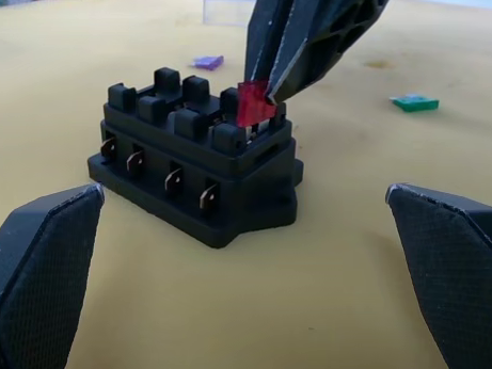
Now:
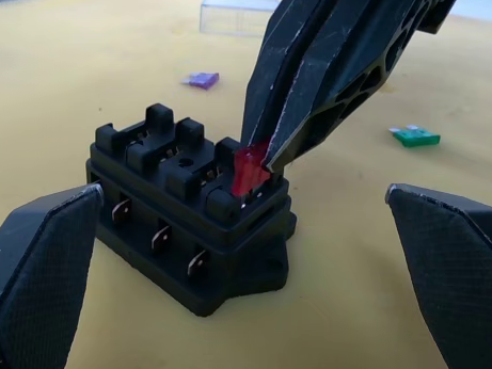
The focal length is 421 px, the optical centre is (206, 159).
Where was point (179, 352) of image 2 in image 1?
[195, 276]
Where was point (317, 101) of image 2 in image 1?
[312, 29]
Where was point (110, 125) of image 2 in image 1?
[121, 84]
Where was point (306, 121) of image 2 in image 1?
[304, 48]
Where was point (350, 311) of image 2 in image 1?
[356, 241]
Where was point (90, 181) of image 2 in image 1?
[104, 140]
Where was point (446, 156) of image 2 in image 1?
[445, 119]
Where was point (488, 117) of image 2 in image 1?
[485, 87]
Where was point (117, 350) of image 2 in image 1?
[137, 276]
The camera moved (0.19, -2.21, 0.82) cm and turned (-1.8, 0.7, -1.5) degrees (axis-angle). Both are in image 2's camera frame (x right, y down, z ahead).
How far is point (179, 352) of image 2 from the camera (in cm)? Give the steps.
Match in image 1: (195, 276)
Lens distortion: small
With the camera's turn undone = (195, 276) rotated by (1.8, -0.7, 1.5) degrees = (187, 262)
Shift in y = 262 - 352 = -90 px
Pixels from centre = 262 - 159 = 103 px
Depth = (focal length * move down - pixels from centre * move ahead) / shift = (421 * (-2.21) - 103 * 0.82) / (-90) = (-930.41 - 84.46) / (-90) = -1014.87 / (-90) = 11.3 cm
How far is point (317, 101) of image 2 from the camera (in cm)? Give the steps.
Match in image 1: (312, 29)
Lens distortion: small
With the camera's turn undone = (312, 29) rotated by (1.8, -0.7, 1.5) degrees = (311, 18)
Shift in y = 18 - 101 = -83 px
Pixels from centre = 18 - 159 = -141 px
Depth = (focal length * move down - pixels from centre * move ahead) / shift = (421 * (-2.21) - (-141) * 0.82) / (-83) = (-930.41 - (-115.62)) / (-83) = -814.79 / (-83) = 9.8 cm
